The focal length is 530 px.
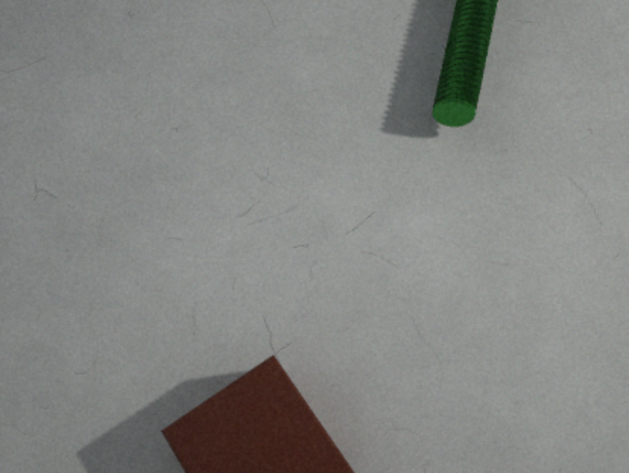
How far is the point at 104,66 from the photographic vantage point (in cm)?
27.8

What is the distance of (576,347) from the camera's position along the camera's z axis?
23.9 centimetres

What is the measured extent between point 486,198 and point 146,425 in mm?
186

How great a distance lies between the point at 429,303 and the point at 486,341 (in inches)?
1.12

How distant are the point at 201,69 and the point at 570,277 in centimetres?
20.6

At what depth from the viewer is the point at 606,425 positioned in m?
0.227

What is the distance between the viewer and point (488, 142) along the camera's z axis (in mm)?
276

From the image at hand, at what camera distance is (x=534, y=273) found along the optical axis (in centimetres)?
25.0

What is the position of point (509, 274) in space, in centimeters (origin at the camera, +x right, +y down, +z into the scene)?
(8.6, 1.8, 24.9)

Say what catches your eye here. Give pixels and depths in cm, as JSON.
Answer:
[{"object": "bolt", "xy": [476, 5], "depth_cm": 27.7}, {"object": "block", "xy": [260, 461], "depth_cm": 18.0}]

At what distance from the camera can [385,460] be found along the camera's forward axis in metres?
0.213

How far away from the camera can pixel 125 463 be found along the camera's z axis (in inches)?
8.00

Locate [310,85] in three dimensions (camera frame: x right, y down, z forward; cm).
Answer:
(-0.3, -7.7, 28.2)

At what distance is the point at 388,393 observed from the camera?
0.224 m
